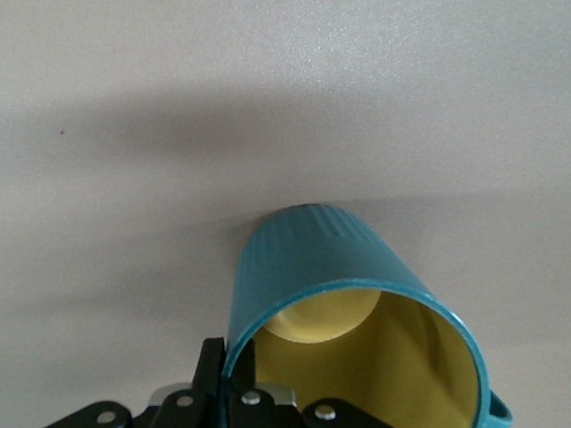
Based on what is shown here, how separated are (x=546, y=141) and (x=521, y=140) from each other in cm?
1.1

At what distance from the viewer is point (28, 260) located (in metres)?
0.226

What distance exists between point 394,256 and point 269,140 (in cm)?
8.0

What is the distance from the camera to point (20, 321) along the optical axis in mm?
236

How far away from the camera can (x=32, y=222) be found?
0.723 ft

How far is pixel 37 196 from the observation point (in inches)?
8.52

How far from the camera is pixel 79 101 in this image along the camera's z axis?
204 mm

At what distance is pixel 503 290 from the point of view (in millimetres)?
237

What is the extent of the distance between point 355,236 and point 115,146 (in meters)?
0.122

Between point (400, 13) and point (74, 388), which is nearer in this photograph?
point (400, 13)

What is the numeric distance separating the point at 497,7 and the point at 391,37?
0.155ft

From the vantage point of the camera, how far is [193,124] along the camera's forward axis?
0.209 metres

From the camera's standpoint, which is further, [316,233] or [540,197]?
[540,197]

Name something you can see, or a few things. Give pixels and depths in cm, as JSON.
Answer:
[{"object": "cup", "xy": [335, 267], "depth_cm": 13.5}]

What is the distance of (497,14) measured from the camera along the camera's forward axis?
19.8cm

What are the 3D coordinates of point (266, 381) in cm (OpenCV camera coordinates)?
(-0.8, 6.9, 18.7)

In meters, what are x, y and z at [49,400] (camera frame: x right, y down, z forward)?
(-0.136, 0.108, 0.251)

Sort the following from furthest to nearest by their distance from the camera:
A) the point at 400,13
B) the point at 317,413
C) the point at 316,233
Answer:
the point at 400,13, the point at 316,233, the point at 317,413
